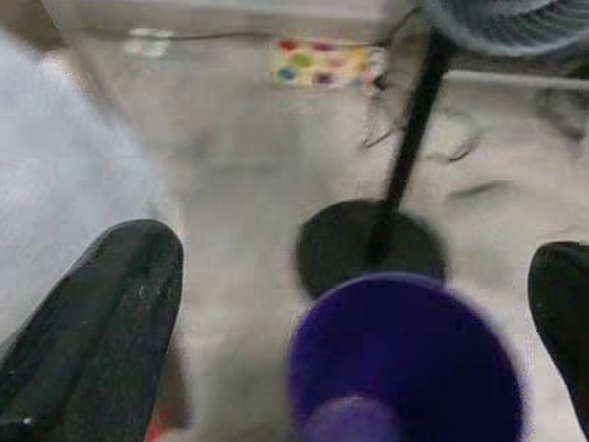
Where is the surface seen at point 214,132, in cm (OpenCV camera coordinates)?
(-16.4, -18.3, 115.5)

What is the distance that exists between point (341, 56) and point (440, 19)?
2.814 feet

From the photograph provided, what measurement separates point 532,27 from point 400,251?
529 millimetres

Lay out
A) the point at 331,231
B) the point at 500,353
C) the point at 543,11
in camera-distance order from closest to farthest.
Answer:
the point at 543,11 < the point at 500,353 < the point at 331,231

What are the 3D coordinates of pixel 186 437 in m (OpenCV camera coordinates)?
(-0.159, 0.319, 0.820)

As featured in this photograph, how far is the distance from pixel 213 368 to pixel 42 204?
0.722 meters

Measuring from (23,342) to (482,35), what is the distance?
529 millimetres

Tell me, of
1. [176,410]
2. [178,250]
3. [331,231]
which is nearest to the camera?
[178,250]

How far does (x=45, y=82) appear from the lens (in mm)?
228

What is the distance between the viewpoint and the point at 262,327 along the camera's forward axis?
35.60 inches

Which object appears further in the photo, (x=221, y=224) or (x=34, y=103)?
(x=221, y=224)

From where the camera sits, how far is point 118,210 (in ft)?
0.753

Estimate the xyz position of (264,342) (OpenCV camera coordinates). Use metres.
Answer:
(-0.047, 0.196, 0.891)

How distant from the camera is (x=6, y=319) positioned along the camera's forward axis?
165 millimetres

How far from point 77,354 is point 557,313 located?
0.074 meters

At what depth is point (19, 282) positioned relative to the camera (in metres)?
0.172

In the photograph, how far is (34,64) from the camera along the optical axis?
0.230 m

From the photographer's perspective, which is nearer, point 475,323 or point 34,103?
point 34,103

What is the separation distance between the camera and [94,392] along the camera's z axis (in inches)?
2.52

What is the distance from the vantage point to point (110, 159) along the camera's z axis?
0.787ft

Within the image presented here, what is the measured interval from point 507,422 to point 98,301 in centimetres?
60.6

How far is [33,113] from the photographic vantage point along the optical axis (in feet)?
0.673

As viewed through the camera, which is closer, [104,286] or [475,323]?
[104,286]
